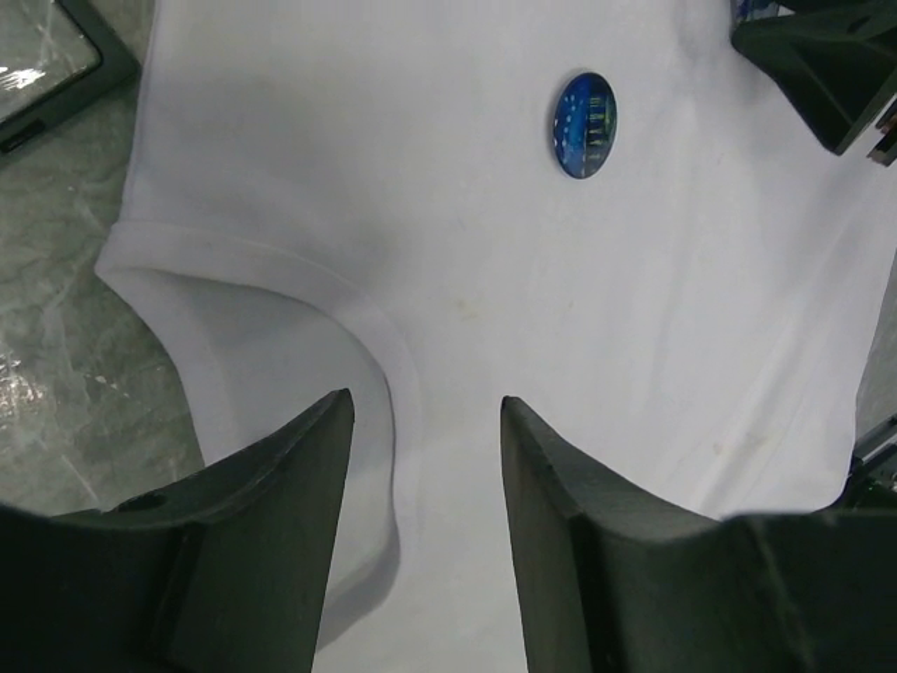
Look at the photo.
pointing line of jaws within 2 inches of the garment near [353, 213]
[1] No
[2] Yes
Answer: 2
